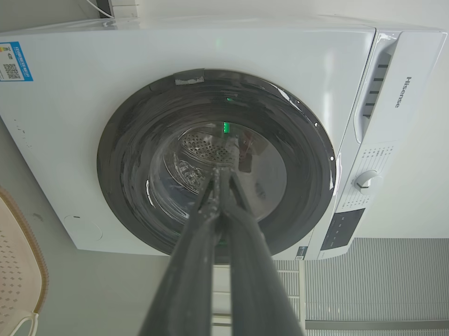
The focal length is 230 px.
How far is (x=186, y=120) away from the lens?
43.2cm

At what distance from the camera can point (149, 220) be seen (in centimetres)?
56.9

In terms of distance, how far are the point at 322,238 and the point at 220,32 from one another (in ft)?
1.94

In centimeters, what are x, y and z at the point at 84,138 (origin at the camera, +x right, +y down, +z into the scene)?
(-30.3, -6.2, 49.1)

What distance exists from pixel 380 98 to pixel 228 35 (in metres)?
0.30

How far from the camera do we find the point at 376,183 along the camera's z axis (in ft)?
1.78

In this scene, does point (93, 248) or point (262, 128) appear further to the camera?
point (93, 248)

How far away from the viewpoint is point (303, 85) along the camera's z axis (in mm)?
394

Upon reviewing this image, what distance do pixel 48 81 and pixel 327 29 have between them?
50.5 centimetres

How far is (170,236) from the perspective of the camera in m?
0.59

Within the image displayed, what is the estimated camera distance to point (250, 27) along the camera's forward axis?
35.0cm

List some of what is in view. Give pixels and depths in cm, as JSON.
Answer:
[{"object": "laundry basket", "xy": [16, 220], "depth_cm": 39.7}]

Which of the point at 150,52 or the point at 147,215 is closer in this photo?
the point at 150,52

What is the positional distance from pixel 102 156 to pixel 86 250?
0.55 metres

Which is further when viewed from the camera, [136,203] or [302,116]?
[136,203]

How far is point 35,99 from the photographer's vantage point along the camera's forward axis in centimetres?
44.8

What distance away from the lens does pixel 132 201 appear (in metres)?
0.53

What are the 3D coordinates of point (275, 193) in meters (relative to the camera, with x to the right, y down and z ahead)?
(0.117, 0.060, 0.537)
